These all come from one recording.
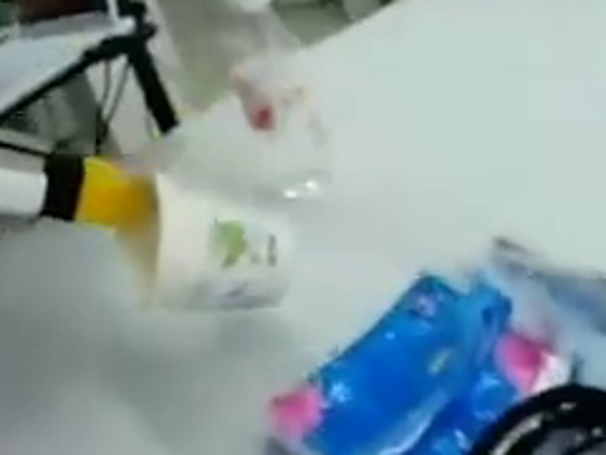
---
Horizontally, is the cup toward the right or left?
left
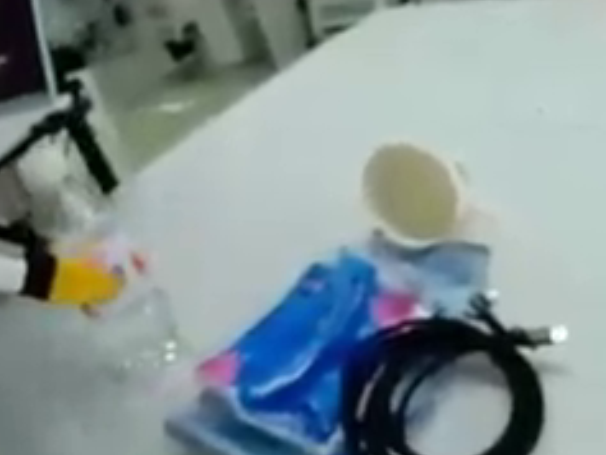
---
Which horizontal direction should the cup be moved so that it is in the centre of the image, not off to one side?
left
